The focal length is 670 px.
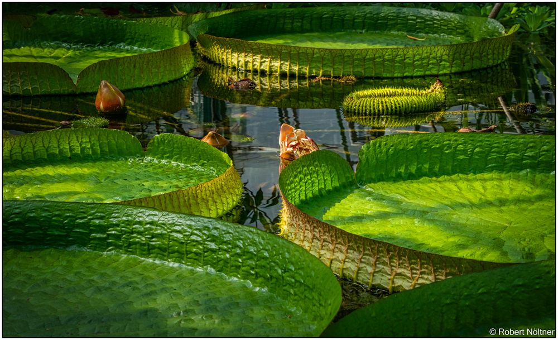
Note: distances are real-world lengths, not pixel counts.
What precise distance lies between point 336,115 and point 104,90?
1.65 metres

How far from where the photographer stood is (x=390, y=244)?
2.31 meters

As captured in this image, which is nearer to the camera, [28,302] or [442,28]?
[28,302]

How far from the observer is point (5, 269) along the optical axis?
2330 millimetres

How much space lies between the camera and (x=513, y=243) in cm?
253

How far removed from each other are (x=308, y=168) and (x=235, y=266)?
88cm

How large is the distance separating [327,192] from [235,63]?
3.35 meters

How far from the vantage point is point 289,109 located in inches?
196

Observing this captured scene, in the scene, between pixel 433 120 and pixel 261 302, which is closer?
pixel 261 302

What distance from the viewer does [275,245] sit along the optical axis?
2.12 metres

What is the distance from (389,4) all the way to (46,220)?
19.7ft

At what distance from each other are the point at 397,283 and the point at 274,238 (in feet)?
1.80

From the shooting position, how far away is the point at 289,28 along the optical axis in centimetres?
718

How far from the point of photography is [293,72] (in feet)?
19.4

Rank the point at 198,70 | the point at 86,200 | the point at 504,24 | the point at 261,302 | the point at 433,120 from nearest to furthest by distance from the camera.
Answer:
the point at 261,302, the point at 86,200, the point at 433,120, the point at 198,70, the point at 504,24

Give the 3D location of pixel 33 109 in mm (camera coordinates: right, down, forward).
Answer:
(-1802, -443, 4934)

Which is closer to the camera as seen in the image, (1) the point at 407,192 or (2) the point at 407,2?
(1) the point at 407,192

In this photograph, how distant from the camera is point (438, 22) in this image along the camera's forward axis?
6949 mm

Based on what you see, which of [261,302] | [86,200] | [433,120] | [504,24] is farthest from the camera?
[504,24]

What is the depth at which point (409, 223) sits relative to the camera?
2721 mm

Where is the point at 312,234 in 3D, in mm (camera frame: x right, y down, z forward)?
(127, 246, 2578)

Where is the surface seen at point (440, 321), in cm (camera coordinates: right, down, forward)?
(44, 41, 184)

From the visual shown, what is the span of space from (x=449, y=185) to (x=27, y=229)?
6.09 ft
